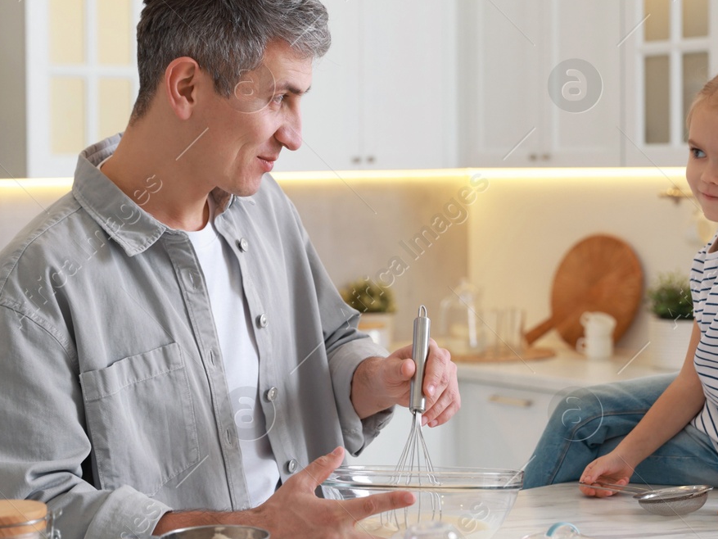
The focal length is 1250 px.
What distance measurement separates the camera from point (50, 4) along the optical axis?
3019 millimetres

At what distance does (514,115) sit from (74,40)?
1319mm

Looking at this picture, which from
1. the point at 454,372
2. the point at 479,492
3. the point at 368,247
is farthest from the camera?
the point at 368,247

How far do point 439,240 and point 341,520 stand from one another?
117 inches

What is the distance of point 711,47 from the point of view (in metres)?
3.12

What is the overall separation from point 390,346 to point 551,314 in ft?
1.66

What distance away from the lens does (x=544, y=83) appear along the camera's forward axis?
11.7ft

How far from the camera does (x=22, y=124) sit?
303cm

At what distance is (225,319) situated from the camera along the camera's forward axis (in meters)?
1.69

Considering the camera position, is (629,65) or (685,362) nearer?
(685,362)

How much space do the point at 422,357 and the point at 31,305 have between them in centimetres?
44

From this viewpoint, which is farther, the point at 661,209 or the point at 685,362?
the point at 661,209

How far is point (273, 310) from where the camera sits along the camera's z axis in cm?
177

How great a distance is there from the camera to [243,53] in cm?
156

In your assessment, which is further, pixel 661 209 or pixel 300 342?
pixel 661 209

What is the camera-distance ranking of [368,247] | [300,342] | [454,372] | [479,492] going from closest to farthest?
[479,492] → [454,372] → [300,342] → [368,247]

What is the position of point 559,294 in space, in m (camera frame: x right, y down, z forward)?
(0.62, 0.08, 3.84)

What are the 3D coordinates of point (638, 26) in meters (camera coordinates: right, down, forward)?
(0.75, -0.65, 3.31)

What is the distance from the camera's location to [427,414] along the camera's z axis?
60.0 inches

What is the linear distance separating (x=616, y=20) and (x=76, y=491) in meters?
2.46

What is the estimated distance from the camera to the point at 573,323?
3770mm

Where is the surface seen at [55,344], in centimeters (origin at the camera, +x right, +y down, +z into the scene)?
(-34, 8, 141)

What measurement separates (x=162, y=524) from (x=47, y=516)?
253 millimetres
